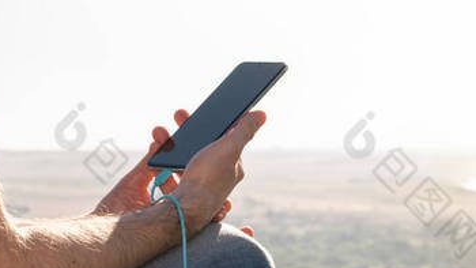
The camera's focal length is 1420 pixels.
Q: the smartphone further from lens than point <139, 259>
(yes/no)
A: yes
Q: distance from camera to point <105, 249>? A rough figure will do. Spell it out.
A: four feet
Q: Point <142, 250> — depth? A rough figure will do. Spell it out.
A: four feet
Q: What depth would a depth sensor at the camera report for point <148, 263>? A rough figure will do. Spell it out.
A: four feet
